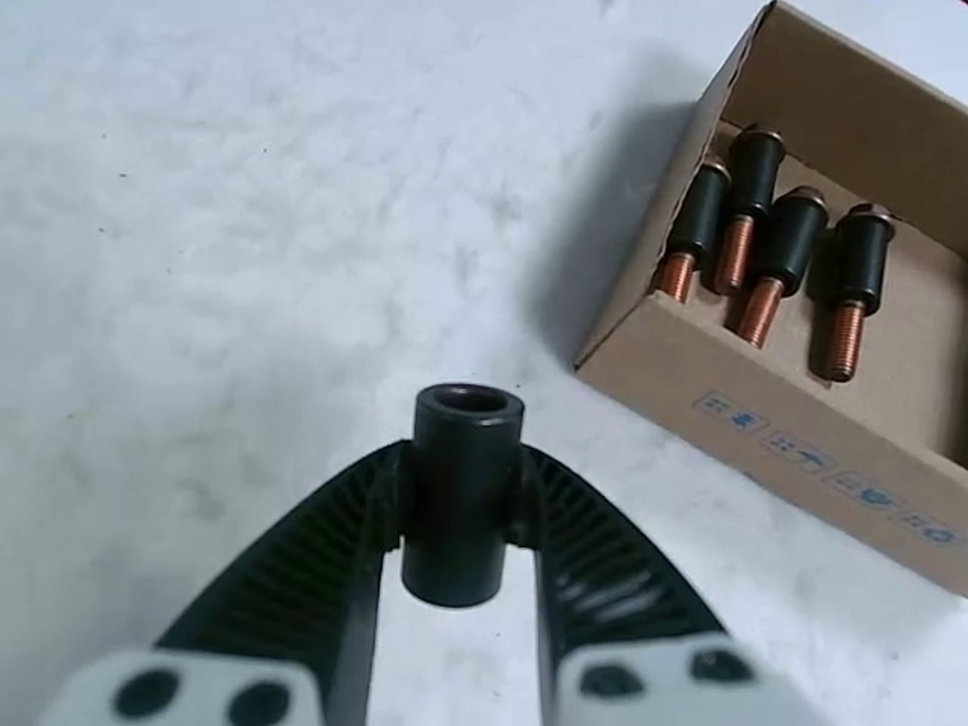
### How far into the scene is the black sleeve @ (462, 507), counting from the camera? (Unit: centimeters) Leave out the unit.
12.0

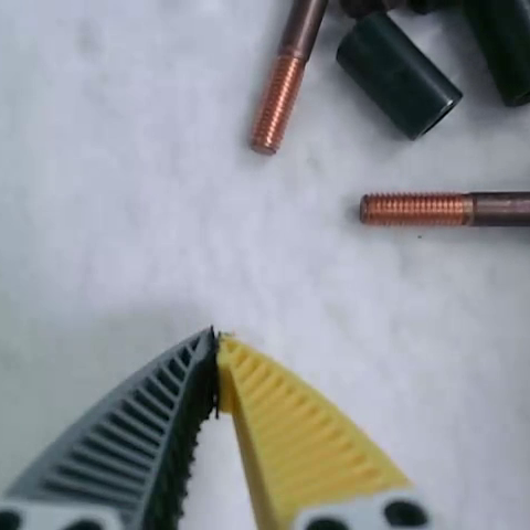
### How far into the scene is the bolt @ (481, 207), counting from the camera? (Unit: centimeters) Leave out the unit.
13.0

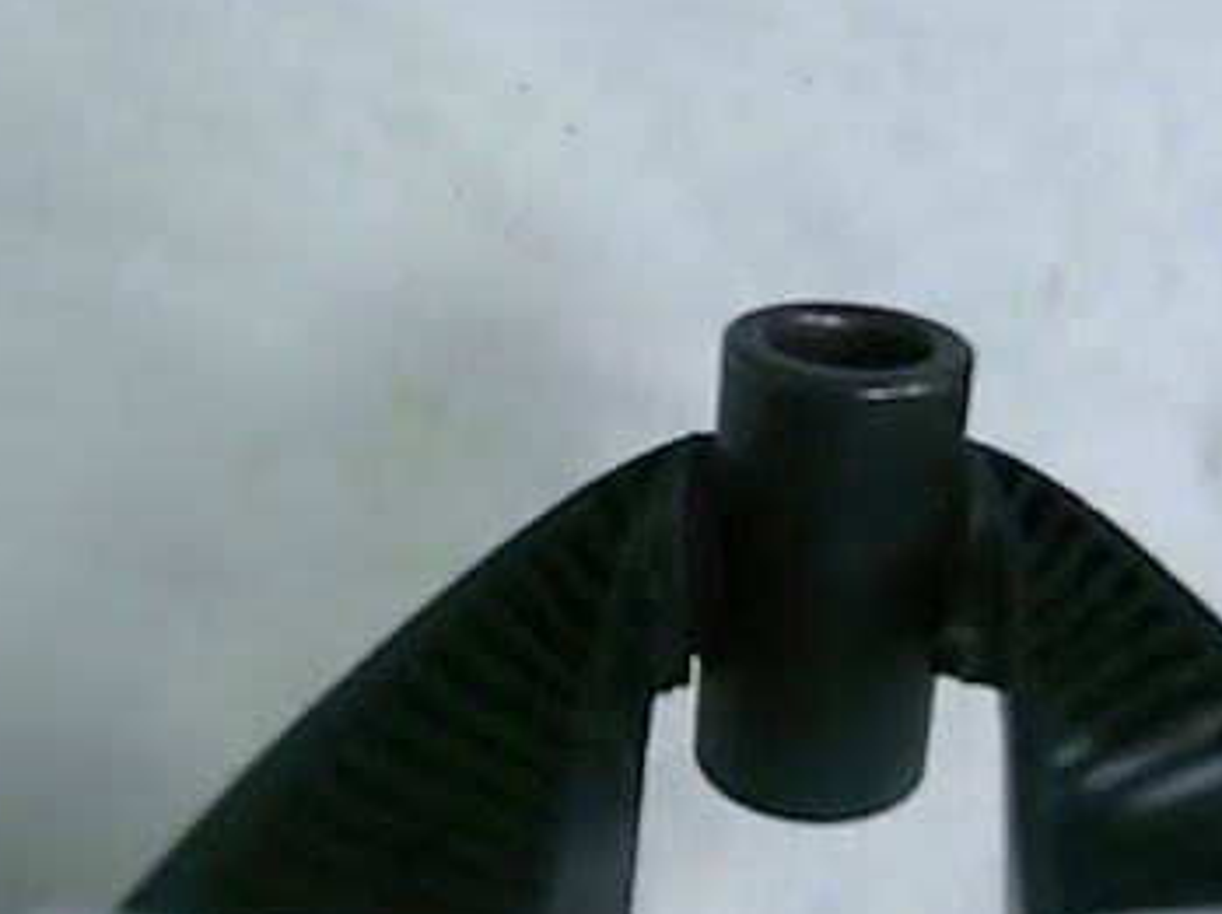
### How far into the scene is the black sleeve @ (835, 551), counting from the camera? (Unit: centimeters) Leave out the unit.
12.0

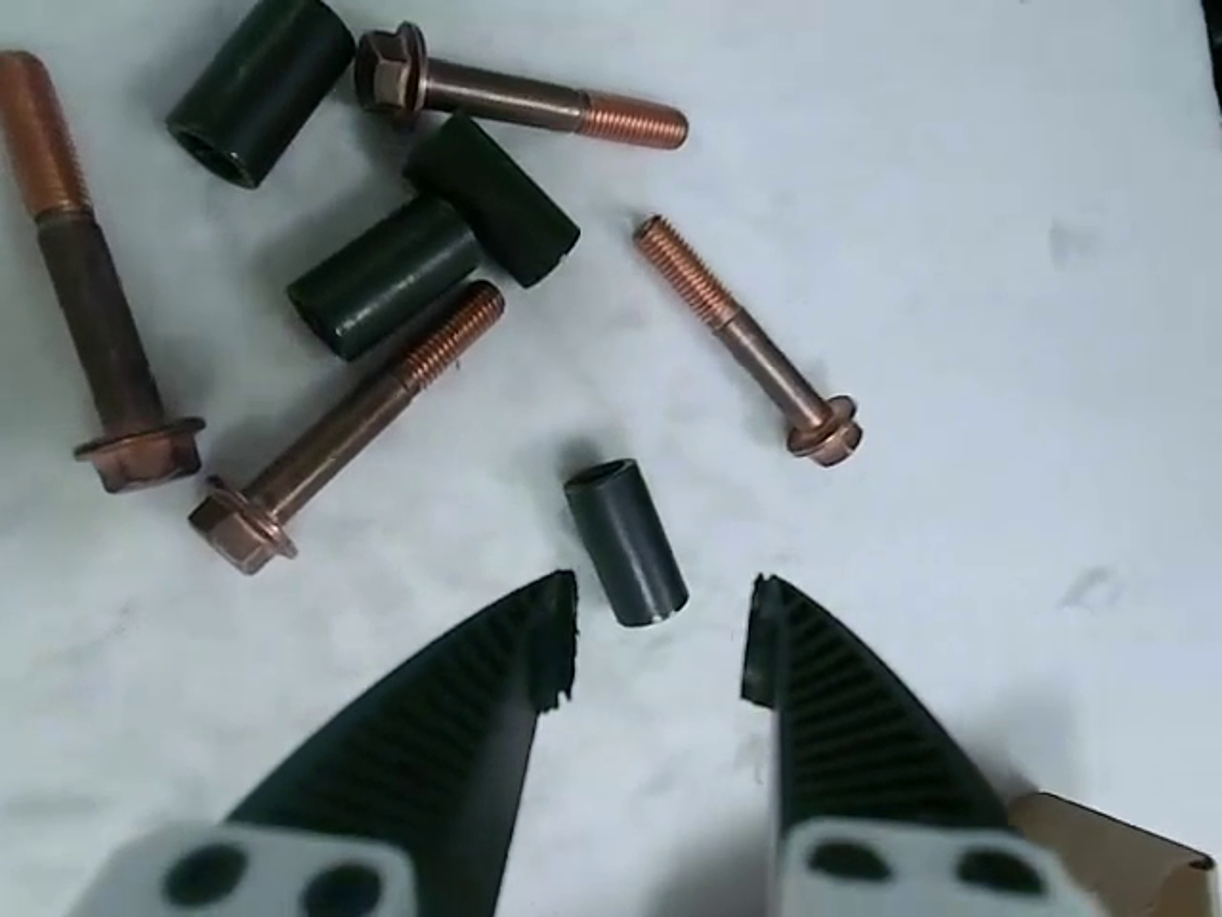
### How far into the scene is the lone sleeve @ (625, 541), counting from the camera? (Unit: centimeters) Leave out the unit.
18.4

